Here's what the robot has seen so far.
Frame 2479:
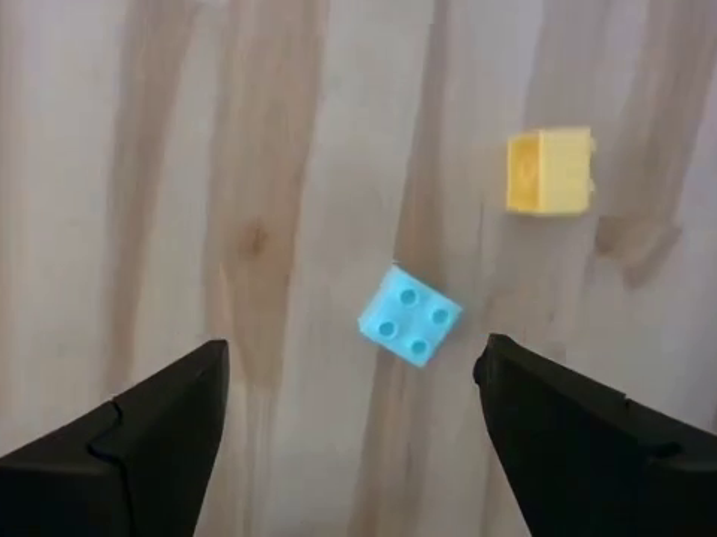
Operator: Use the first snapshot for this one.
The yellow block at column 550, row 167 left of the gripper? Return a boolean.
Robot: false
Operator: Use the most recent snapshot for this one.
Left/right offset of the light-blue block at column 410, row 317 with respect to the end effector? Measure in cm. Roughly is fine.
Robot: 3 cm to the right to line up with the light-blue block at column 410, row 317.
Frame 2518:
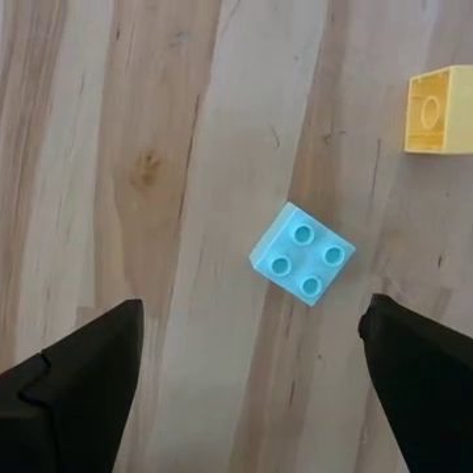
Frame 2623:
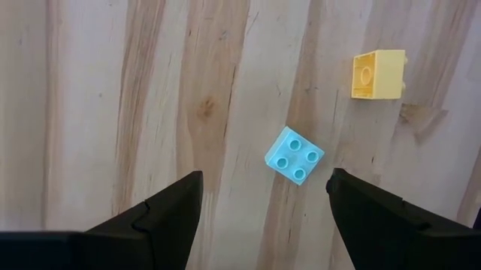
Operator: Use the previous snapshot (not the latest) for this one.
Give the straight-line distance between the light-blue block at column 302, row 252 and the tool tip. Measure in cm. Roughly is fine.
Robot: It measures 8 cm.
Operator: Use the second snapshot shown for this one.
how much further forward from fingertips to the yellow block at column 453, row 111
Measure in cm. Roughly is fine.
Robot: Looks like 7 cm.
